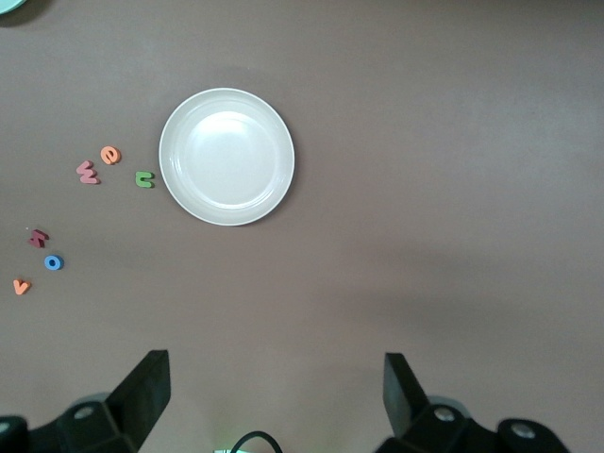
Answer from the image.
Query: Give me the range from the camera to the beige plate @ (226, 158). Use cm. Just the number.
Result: 55.3
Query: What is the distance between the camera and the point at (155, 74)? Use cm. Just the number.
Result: 53.2
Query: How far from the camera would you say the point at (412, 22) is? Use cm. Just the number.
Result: 51.7
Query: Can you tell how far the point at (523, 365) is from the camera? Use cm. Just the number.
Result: 63.0
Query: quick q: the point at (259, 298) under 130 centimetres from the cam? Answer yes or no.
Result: Yes
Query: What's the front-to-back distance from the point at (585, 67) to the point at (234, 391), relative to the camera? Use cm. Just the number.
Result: 11.4
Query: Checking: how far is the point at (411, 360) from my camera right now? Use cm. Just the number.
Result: 62.8
